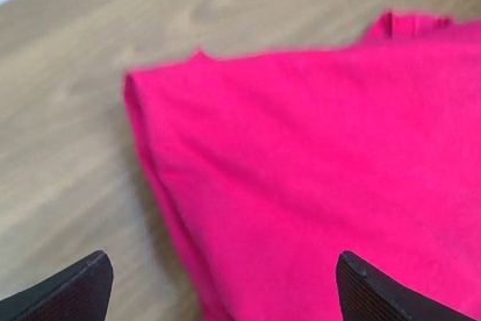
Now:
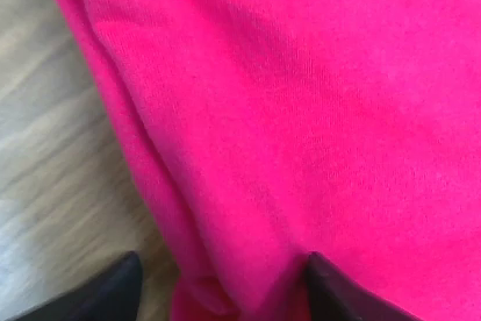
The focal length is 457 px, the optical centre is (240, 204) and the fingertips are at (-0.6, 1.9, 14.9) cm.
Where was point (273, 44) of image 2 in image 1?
[252, 180]
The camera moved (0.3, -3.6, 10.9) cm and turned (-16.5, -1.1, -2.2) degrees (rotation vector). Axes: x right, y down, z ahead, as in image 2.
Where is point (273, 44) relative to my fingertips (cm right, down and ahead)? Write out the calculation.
In image 1: (252, 180)
Lens distortion: small, but the point shifts too little to triangulate reliably
Depth by eye ≈ 13.4 cm
Right of the camera = (x − centre x) × depth ÷ focal length = (273 − 240) × 13.4 ÷ 457 = 1.0 cm
Down from the camera = (y − centre y) × depth ÷ focal length = (44 − 204) × 13.4 ÷ 457 = -4.7 cm
From the fingertips = (right, down, depth) − fingertips = (1.0, -4.7, 13.4) − (-0.6, 1.9, 14.9) = (1.6, -6.6, -1.5) cm
Between the fingers? no
